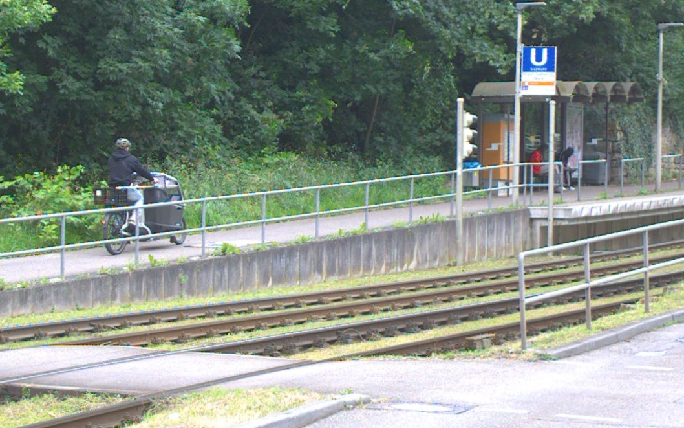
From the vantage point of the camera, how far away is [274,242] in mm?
35048

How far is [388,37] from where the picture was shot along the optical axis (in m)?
48.1

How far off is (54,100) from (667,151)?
26330 millimetres

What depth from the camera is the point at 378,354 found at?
21588 millimetres

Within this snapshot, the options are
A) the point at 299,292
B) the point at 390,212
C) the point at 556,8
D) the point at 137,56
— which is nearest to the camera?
the point at 299,292

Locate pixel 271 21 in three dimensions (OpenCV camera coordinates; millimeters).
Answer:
(-1569, -4257, 49453)

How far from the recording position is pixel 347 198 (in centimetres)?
4441

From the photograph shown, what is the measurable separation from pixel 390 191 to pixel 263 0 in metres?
6.18

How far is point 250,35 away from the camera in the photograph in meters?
42.0

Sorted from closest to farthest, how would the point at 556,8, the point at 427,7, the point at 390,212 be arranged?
the point at 390,212 → the point at 427,7 → the point at 556,8

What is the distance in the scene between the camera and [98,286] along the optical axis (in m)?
29.9

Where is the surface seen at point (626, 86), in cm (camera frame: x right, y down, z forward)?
(723, -321, 5664)

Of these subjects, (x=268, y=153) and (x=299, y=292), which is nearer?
(x=299, y=292)

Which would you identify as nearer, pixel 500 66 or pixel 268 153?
pixel 268 153

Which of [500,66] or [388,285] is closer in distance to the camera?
[388,285]

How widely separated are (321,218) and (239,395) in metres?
25.6

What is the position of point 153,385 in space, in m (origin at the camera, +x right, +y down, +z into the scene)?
(-1.52, 1.37, 17.84)

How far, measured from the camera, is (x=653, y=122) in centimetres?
6141

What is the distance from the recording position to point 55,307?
95.0ft

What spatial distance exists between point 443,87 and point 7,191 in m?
20.2

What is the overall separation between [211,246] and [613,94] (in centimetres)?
2309

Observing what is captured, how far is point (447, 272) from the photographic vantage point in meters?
39.2

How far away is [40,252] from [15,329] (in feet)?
13.5
